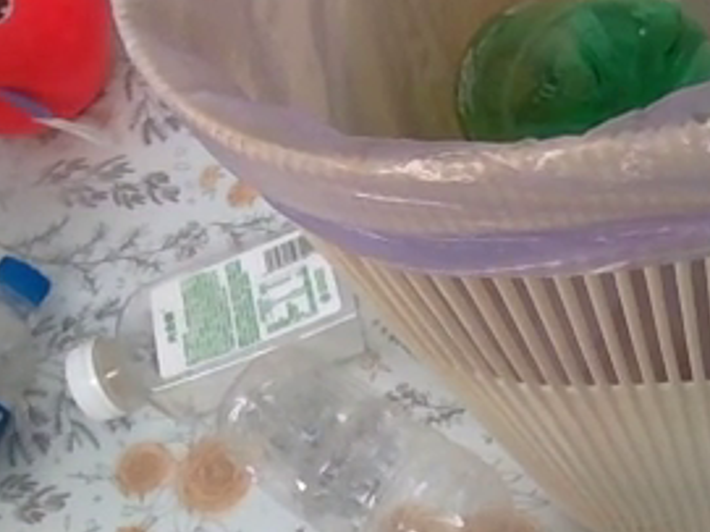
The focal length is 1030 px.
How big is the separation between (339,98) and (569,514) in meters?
0.201

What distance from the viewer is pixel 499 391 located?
0.834 feet

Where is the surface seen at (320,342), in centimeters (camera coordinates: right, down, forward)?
(-1.5, 3.6, 48.1)

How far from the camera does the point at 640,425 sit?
256mm

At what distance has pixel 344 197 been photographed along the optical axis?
167 mm

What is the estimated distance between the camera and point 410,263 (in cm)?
18.8

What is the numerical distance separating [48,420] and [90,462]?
4.0 cm

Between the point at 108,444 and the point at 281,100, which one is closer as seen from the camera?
the point at 281,100

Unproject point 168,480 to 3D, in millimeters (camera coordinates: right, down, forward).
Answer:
(-91, 106, 504)

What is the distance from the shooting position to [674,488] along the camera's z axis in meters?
0.312

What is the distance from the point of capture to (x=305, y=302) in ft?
1.563

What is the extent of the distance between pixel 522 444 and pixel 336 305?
179 mm

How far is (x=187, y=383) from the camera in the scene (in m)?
0.487

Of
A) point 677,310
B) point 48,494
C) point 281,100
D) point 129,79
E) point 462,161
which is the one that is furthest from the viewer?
point 129,79

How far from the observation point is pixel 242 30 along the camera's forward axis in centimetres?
25.3

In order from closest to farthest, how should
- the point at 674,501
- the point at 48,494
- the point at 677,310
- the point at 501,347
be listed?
the point at 677,310, the point at 501,347, the point at 674,501, the point at 48,494

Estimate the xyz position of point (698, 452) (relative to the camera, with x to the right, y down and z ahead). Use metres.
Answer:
(0.094, 0.051, 0.275)

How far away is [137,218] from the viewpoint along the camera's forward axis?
23.65 inches

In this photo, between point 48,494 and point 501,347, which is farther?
point 48,494

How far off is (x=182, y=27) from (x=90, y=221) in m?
0.408

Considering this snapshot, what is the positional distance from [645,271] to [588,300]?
0.018 metres

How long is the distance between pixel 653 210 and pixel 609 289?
1.43 inches

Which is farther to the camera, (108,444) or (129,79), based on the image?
(129,79)
